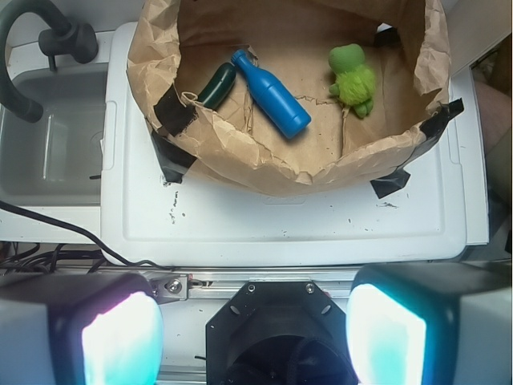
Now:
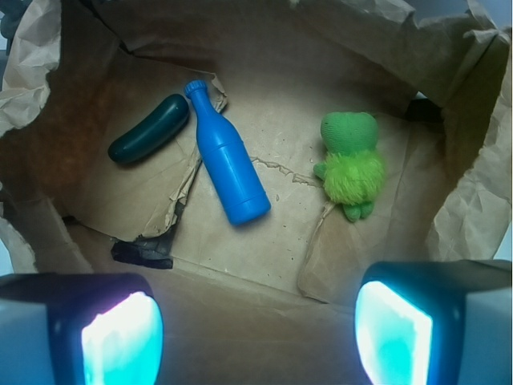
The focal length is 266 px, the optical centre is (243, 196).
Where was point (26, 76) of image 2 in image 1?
[161, 49]
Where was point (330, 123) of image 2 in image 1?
[335, 54]
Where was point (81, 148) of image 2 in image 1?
hidden
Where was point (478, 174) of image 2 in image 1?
[427, 43]
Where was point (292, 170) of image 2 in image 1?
[313, 97]
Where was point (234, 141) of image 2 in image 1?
[276, 82]
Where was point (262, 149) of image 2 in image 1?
[290, 89]
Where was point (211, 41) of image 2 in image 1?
[236, 24]
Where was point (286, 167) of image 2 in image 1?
[309, 96]
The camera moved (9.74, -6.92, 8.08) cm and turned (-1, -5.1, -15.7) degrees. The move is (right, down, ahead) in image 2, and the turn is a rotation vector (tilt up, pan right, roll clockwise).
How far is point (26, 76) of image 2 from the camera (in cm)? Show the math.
Match in image 1: (161, 49)
Lens distortion: too large to triangulate
Depth by eye ≈ 12.2 cm
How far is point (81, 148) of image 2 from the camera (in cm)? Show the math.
Match in image 1: hidden, so can't triangulate
Depth by eye ≈ 21.1 cm
